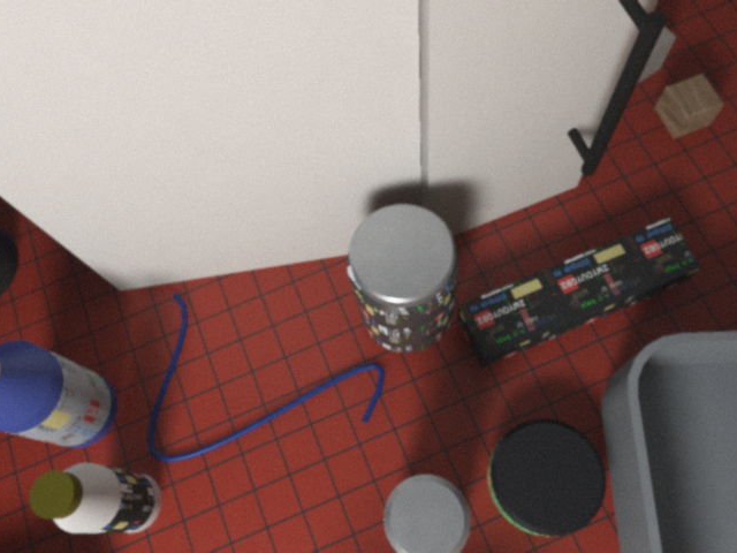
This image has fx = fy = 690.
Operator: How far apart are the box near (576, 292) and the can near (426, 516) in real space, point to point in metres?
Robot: 0.236 m.
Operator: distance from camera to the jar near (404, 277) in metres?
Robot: 0.476 m.
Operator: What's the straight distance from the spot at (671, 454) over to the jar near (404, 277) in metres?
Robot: 0.264 m.
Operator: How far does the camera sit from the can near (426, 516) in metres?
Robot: 0.425 m.
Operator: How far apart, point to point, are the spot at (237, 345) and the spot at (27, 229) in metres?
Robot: 0.248 m.
